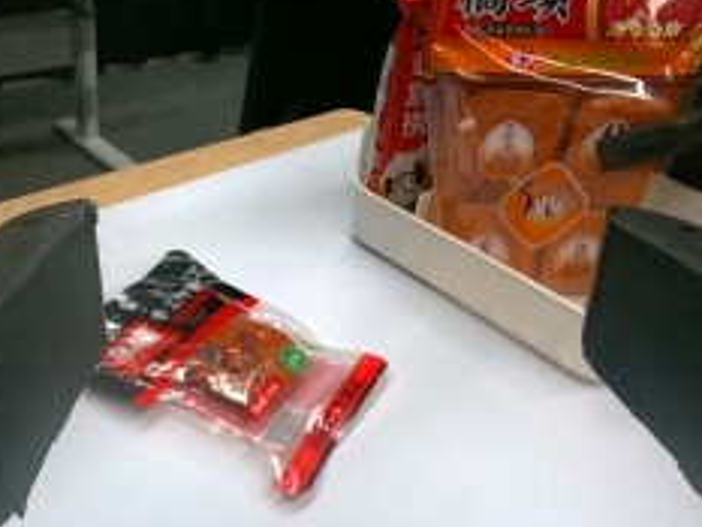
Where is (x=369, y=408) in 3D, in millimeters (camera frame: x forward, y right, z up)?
(364, 9, -80)

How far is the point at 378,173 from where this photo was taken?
459 mm

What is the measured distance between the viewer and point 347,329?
0.416 m

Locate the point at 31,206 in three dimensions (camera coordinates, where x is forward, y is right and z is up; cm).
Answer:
(48.1, -24.3, 4.4)

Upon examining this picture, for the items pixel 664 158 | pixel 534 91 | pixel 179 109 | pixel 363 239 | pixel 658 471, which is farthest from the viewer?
pixel 179 109

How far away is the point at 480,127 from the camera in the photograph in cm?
41.2

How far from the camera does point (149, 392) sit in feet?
1.067

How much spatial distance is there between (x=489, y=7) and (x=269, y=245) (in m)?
0.216

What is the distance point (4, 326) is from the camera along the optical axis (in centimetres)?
7.0

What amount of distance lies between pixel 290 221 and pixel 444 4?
0.656 feet

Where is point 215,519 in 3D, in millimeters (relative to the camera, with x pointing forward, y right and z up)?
(287, -61, -115)

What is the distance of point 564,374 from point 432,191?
0.149 m

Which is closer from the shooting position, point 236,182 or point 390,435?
point 390,435

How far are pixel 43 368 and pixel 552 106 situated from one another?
383mm

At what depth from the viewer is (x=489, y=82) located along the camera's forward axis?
39.7cm

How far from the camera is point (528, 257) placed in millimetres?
454

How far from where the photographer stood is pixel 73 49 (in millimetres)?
1735

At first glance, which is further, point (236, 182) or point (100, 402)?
point (236, 182)

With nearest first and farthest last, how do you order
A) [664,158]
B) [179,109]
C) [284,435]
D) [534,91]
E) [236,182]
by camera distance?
[284,435], [534,91], [664,158], [236,182], [179,109]

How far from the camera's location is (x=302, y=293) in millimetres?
439

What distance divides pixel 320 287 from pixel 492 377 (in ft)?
0.415

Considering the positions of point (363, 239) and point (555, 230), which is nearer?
point (555, 230)

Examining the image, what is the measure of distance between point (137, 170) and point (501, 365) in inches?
13.54
